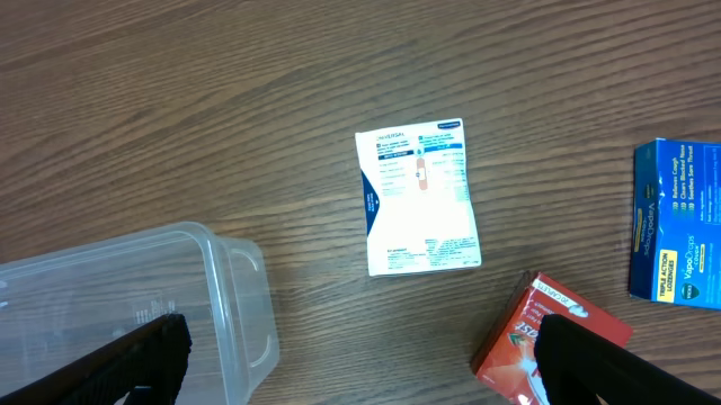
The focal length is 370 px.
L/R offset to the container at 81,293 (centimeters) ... 26 left
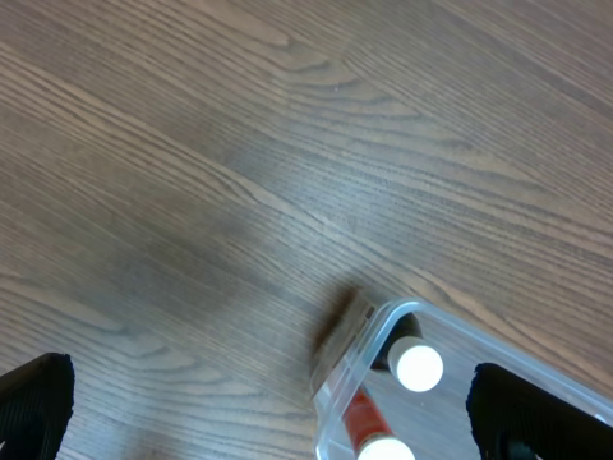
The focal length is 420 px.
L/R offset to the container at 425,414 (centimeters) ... 14 right
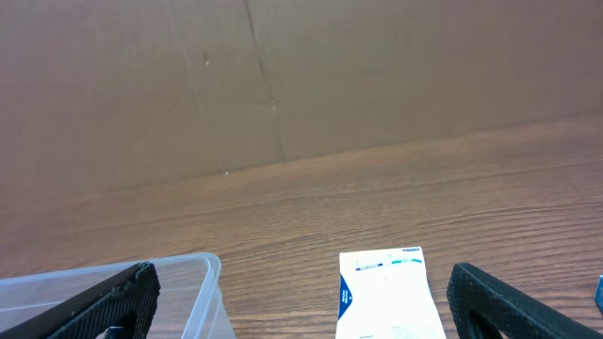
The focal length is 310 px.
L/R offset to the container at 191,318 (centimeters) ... 7 left
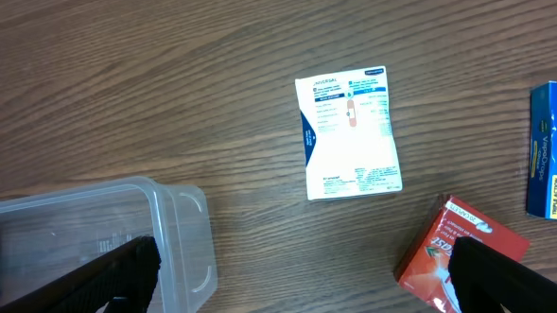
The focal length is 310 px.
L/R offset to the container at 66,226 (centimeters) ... 26 left
